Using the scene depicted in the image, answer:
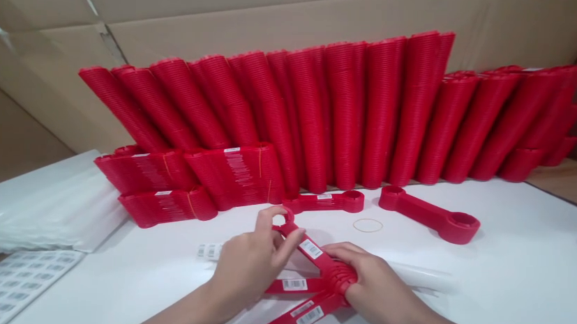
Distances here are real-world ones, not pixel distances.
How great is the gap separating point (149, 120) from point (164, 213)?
8.82 inches

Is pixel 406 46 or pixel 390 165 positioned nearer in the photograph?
pixel 406 46

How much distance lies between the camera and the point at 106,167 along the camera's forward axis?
1.279ft

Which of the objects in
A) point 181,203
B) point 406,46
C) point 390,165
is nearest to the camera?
point 406,46

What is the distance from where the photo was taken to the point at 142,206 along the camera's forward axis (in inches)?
15.65

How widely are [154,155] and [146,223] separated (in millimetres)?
176

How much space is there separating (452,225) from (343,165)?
21.6cm

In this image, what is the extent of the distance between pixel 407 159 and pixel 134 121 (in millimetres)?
498

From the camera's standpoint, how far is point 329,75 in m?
0.351

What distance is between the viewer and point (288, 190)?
45.6 centimetres

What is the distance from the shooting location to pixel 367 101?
14.68 inches

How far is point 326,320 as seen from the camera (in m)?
0.221

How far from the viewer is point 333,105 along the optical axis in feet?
1.231

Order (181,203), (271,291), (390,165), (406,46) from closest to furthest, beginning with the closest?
(271,291)
(406,46)
(181,203)
(390,165)

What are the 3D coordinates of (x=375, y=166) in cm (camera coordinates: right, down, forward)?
(17.5, 1.2, 43.9)

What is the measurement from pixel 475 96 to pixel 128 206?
64.8cm

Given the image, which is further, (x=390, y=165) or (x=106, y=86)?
(x=390, y=165)

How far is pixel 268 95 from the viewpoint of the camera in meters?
0.356

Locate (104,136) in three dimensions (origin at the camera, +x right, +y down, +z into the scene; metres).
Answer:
(-0.479, -0.087, 0.590)

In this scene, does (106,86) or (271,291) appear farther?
(106,86)

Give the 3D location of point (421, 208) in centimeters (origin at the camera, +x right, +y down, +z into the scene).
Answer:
(20.7, 9.7, 33.4)

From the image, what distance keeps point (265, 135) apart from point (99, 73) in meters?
0.270

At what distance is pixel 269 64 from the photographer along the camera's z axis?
350mm
